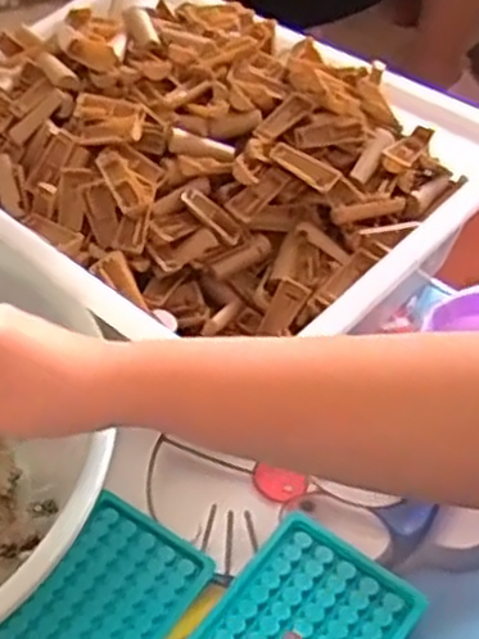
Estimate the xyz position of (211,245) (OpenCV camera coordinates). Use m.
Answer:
(-0.021, -0.052, 0.608)

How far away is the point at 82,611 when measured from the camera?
521 millimetres

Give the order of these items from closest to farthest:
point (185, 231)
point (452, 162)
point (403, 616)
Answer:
point (403, 616)
point (185, 231)
point (452, 162)

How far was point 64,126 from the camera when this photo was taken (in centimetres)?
62.8

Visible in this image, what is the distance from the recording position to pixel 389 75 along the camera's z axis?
27.19 inches

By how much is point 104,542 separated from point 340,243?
26.8 centimetres

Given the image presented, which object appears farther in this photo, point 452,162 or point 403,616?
point 452,162

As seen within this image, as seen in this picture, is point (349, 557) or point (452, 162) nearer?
point (349, 557)

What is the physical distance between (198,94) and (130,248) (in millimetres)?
142

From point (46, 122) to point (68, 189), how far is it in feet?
0.222

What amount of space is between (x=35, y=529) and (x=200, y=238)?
0.761 feet

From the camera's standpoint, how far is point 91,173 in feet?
1.948

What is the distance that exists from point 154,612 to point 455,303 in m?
0.287

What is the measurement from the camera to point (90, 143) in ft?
2.012

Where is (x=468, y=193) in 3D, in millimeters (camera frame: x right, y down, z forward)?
(162, -91, 639)

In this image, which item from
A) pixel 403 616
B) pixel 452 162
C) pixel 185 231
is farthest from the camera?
pixel 452 162

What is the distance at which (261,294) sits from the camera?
0.611 m

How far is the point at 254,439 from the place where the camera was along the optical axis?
420mm

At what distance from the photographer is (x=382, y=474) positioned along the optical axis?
42.0 centimetres

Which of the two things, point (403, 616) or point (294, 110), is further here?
point (294, 110)

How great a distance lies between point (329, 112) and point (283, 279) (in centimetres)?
14.1

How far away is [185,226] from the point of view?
607 mm

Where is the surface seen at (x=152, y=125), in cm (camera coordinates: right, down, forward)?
(-6.5, -14.3, 62.4)
